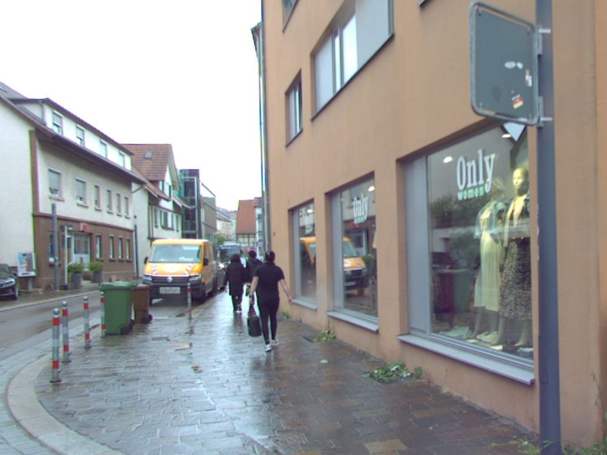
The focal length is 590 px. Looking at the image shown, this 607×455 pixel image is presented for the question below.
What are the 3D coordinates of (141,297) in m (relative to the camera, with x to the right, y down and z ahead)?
(-3.92, 1.68, 14.94)

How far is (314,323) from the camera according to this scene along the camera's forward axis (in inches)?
485

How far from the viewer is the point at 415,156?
7.29 meters

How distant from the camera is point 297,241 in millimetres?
14806

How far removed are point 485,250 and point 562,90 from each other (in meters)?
2.79

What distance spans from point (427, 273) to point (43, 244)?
25323mm

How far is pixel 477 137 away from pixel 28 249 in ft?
84.9

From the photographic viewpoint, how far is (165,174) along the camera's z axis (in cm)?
5191

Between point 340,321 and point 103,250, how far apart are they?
29224mm

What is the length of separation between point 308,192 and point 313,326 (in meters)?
2.81

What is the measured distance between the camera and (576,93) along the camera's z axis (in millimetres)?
4024

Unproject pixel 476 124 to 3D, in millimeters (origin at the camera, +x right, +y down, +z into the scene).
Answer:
(1710, -985, 5697)

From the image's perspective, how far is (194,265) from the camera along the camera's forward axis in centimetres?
2073

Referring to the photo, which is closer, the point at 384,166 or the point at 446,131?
the point at 446,131

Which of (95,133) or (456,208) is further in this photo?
(95,133)

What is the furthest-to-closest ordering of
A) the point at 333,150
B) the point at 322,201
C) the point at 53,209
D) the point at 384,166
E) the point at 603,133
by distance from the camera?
the point at 53,209
the point at 322,201
the point at 333,150
the point at 384,166
the point at 603,133

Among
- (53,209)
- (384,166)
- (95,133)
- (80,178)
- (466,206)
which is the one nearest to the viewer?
(466,206)

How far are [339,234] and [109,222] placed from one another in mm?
29697

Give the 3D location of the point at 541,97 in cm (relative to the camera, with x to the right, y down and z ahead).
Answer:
(165, -88, 398)

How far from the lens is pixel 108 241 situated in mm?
37739

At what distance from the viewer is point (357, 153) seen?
9.33 m

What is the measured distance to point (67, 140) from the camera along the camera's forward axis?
97.2ft
